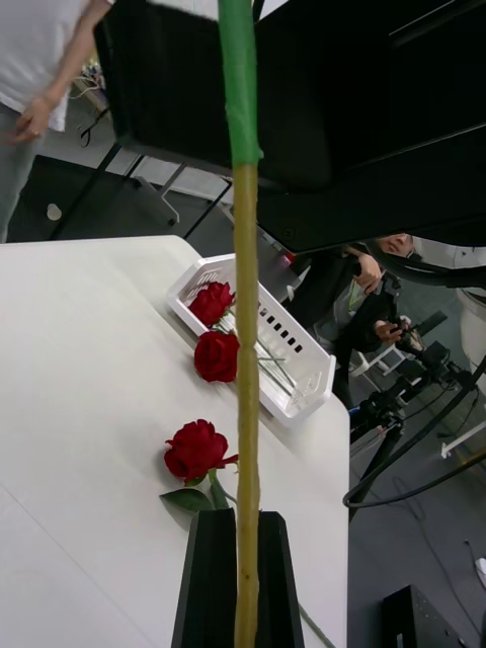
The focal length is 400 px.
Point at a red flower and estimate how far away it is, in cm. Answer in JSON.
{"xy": [213, 356], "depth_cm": 70.0}
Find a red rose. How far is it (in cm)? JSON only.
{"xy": [196, 449], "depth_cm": 49.0}
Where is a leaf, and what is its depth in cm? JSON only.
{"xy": [192, 500], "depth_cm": 48.7}
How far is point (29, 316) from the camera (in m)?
0.518
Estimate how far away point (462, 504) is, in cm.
401.3
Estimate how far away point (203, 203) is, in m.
4.765
